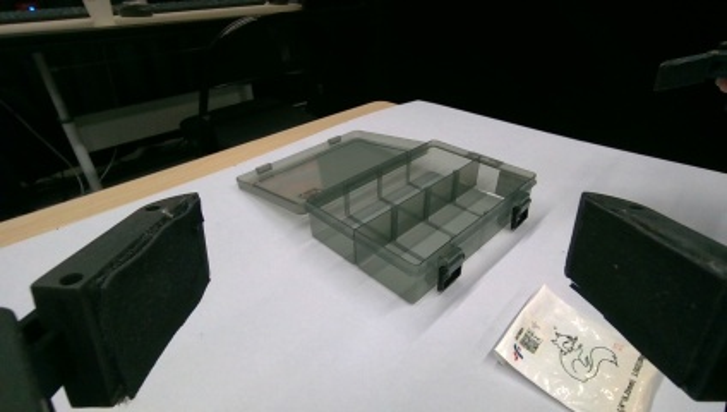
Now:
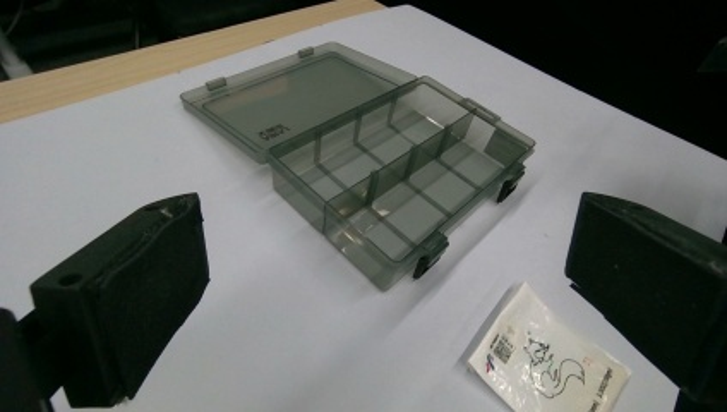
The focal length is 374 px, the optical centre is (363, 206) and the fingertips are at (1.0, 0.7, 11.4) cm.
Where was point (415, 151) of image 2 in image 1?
[428, 192]
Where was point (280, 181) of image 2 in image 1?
[318, 228]
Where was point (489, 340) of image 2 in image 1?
[514, 332]
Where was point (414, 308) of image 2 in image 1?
[441, 315]
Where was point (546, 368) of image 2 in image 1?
[576, 356]
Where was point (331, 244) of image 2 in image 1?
[363, 271]
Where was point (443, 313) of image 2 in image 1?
[469, 317]
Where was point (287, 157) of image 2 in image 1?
[322, 208]
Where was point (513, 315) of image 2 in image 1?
[536, 312]
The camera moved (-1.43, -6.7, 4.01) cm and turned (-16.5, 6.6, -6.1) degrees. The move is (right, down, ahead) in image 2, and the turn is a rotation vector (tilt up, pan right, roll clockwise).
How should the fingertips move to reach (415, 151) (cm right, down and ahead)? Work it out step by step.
Same point in image 1: (428, 192)
Lens distortion: small
Corrected for the turn = (428, 192) rotated by (16.5, -6.6, 6.1) degrees = (393, 86)
Shift in y = 86 - 151 = -65 px
Pixels from centre = 86 - 206 = -120 px
Depth = (focal length × move down - pixels from centre × move ahead) / shift = (374 × (-6.7) - (-120) × 4.01) / (-65) = (-2505.8 - (-481.2)) / (-65) = -2024.6 / (-65) = 31.1 cm
Right of the camera = (x - centre x) × depth / focal length = (415 - 363) × 31.1 / 374 = 4.3 cm
Down from the camera = (y - centre y) × depth / focal length = (151 - 206) × 31.1 / 374 = -4.6 cm
Offset = (right, down, depth) - fingertips = (4.3, -4.6, 31.1) - (1.0, 0.7, 11.4) = (3.3, -5.3, 19.7) cm
If I closed now, would that point be between the fingertips? no
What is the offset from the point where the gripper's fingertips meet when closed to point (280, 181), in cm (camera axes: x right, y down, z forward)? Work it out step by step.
Same point in image 1: (318, 228)
Lens distortion: small
Corrected for the turn = (318, 228) rotated by (16.5, -6.6, 6.1) degrees = (275, 110)
Shift in y = 110 - 181 = -71 px
Pixels from centre = 110 - 206 = -96 px
Depth = (focal length × move down - pixels from centre × move ahead) / shift = (374 × (-6.7) - (-96) × 4.01) / (-71) = (-2505.8 - (-384.96)) / (-71) = -2120.84 / (-71) = 29.9 cm
Right of the camera = (x - centre x) × depth / focal length = (280 - 363) × 29.9 / 374 = -6.6 cm
Down from the camera = (y - centre y) × depth / focal length = (181 - 206) × 29.9 / 374 = -2.0 cm
Offset = (right, down, depth) - fingertips = (-6.6, -2.0, 29.9) - (1.0, 0.7, 11.4) = (-7.6, -2.7, 18.5) cm
If I closed now, would that point be between the fingertips? no
